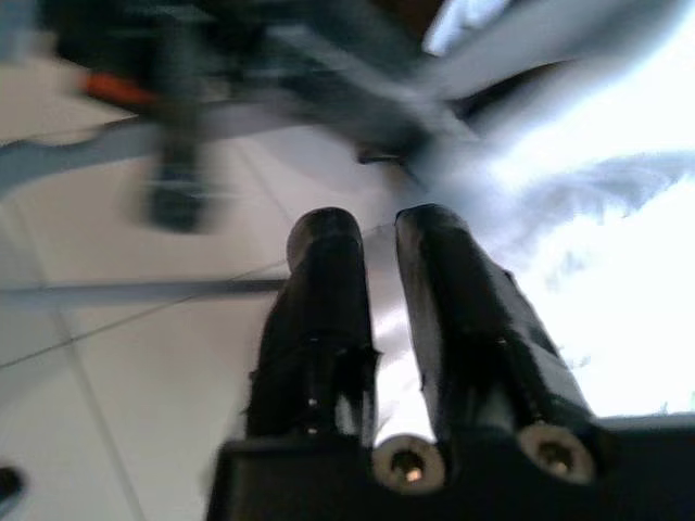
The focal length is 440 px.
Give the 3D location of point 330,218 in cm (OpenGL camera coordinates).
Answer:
(-0.4, 0.9, -11.2)

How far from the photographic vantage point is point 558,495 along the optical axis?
51mm

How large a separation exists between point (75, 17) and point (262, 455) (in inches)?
3.74

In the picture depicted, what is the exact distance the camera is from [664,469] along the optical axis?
0.178 feet

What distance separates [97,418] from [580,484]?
2.806 ft

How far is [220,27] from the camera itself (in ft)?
0.285

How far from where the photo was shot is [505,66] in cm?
12.0

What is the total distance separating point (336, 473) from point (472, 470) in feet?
0.058

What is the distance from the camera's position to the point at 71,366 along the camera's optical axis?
768 millimetres

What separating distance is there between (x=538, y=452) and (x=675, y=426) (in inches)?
0.80

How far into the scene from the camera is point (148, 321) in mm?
848

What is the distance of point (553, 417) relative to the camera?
65mm

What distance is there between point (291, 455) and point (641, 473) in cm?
4.5

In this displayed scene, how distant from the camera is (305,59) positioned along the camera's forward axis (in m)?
0.092

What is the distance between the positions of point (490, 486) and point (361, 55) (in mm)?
85

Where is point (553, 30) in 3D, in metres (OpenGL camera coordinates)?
(0.057, 0.061, -0.118)

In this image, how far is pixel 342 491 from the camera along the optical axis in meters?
0.053

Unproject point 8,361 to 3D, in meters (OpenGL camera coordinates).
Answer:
(-0.576, -0.185, -0.732)
